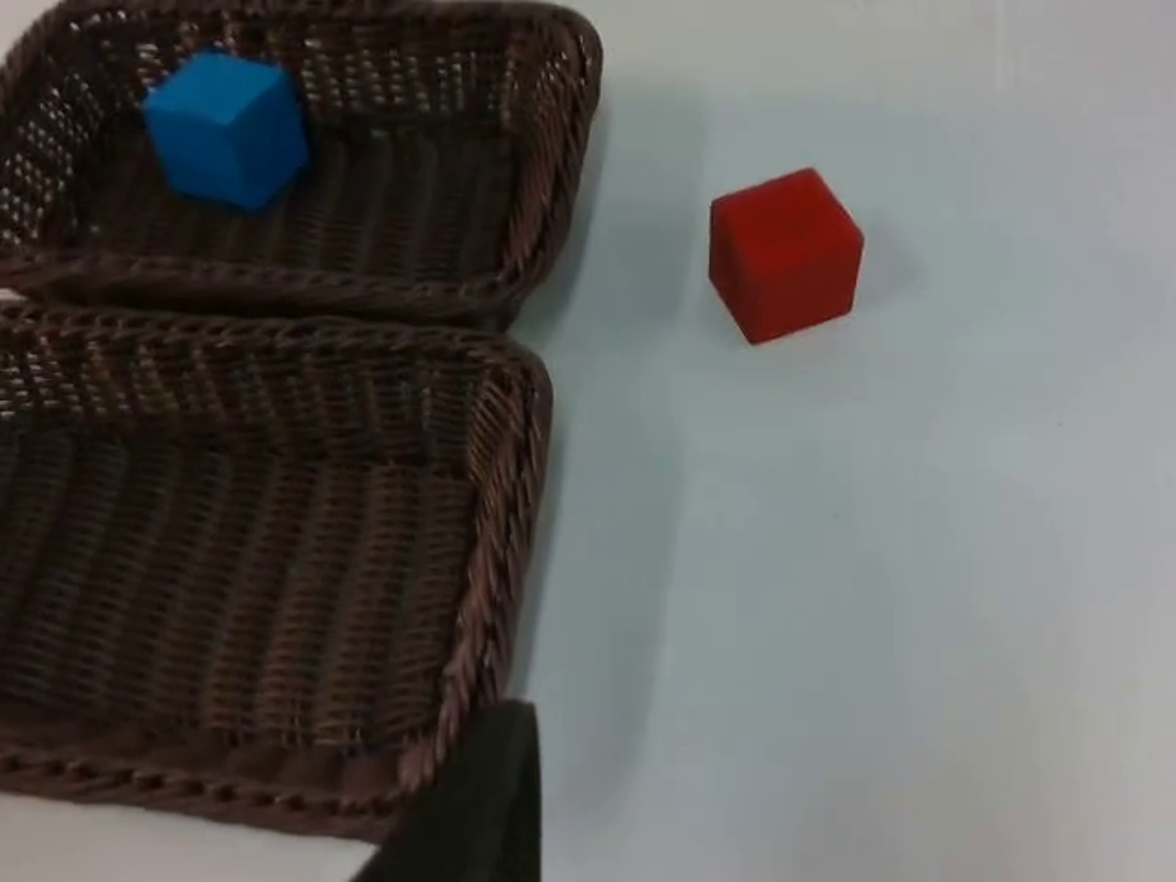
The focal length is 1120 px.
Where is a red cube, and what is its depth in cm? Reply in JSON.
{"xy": [785, 243], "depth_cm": 46.8}
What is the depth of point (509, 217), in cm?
53.3
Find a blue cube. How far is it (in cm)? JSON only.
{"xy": [226, 129], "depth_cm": 50.8}
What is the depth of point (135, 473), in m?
0.473
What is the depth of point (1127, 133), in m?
0.551
